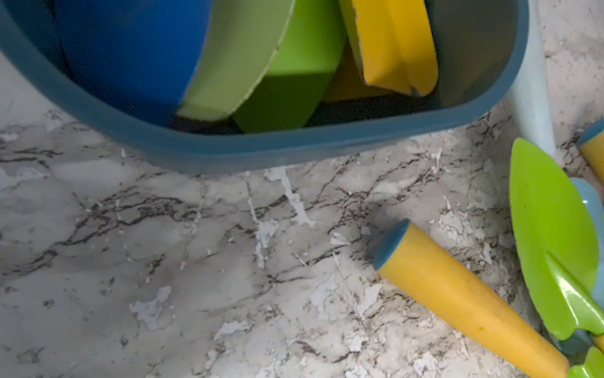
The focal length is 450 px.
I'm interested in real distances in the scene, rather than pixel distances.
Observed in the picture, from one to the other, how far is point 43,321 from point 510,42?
18.7 centimetres

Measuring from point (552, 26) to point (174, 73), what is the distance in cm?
22.5

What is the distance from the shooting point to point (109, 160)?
0.187 meters

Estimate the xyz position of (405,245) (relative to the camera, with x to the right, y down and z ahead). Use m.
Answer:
(0.043, 0.022, 0.181)

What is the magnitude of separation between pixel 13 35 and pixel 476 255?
0.610 feet

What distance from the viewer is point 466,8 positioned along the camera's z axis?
189 mm

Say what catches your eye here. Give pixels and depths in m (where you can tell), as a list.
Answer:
- storage box (296, 144)
- pale blue shovel (534, 104): 0.222 m

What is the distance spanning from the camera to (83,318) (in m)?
0.174

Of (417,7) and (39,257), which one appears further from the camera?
(417,7)

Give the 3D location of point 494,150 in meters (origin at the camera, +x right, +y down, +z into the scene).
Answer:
(0.104, -0.020, 0.231)

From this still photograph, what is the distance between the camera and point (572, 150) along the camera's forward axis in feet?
0.801

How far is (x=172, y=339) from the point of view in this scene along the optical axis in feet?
0.584

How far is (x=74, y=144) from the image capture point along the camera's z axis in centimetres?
18.6

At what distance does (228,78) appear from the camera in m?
0.150

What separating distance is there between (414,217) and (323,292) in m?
0.056

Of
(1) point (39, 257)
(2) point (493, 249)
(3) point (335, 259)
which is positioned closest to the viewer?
(1) point (39, 257)

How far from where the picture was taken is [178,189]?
7.48 inches

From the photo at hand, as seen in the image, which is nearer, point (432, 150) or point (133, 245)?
point (133, 245)
